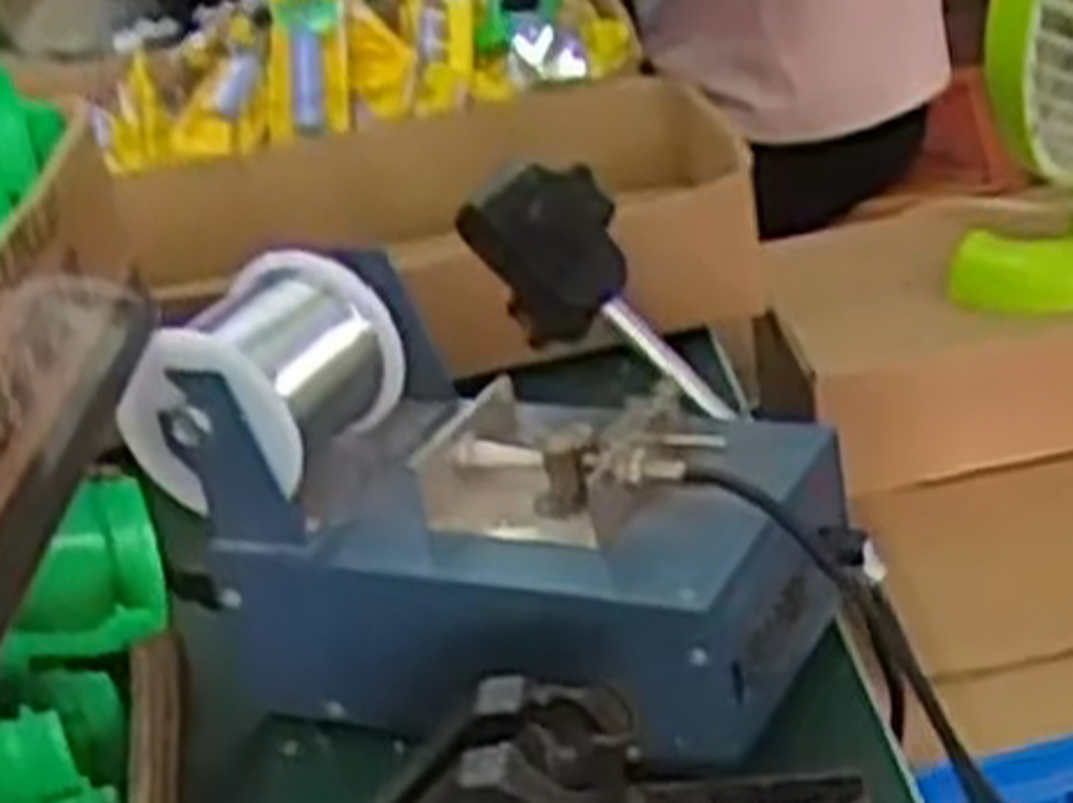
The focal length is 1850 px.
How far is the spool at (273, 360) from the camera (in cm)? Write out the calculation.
Edge pixels: (150, 480), (373, 289)
Actual span ≈ 9.4 cm
Span in pixels = √((373 - 150)² + (480 - 289)²) = 294 px
Depth = focal length · actual span / span in pixels = 1850 · 9.4 / 294 = 59.1 cm
